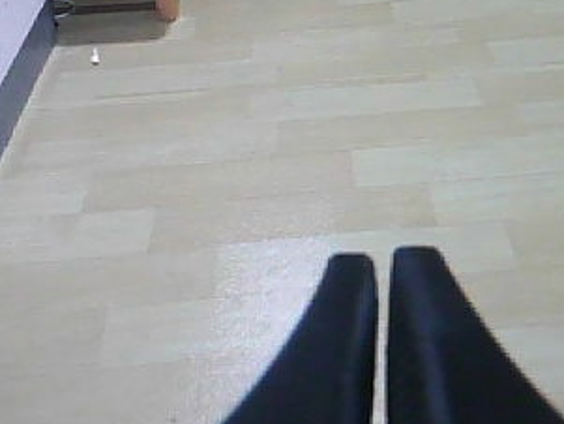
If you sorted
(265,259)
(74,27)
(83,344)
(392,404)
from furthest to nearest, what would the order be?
(74,27), (265,259), (83,344), (392,404)

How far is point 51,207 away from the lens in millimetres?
1694

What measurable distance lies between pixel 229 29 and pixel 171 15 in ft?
0.537

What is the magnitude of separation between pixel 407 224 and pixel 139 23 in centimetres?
104.1

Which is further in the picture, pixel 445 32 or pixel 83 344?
pixel 445 32

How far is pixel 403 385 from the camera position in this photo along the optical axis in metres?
0.101

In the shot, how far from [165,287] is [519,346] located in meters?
0.547

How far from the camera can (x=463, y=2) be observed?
222.7cm

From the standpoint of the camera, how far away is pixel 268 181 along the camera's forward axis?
1687 millimetres

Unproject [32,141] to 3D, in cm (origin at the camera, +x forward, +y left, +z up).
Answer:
(187.2, 48.3, 14.1)

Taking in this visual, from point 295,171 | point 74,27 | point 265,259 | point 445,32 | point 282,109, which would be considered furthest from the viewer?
point 74,27

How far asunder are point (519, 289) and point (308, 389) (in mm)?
1364

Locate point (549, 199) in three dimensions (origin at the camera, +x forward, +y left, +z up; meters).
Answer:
(1.561, -0.460, 0.018)

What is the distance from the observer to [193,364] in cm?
135.6

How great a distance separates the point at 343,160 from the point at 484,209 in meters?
0.294

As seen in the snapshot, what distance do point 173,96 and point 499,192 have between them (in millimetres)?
748

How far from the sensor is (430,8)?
7.261 ft

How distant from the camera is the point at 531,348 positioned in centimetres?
130.6

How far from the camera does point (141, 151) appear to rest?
181.1cm

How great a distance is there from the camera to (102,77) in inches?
81.26

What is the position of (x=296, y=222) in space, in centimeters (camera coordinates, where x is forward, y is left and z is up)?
(158.7, -2.6, -1.8)

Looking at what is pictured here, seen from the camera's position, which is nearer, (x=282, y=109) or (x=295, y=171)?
(x=295, y=171)

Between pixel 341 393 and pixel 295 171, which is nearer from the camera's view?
pixel 341 393
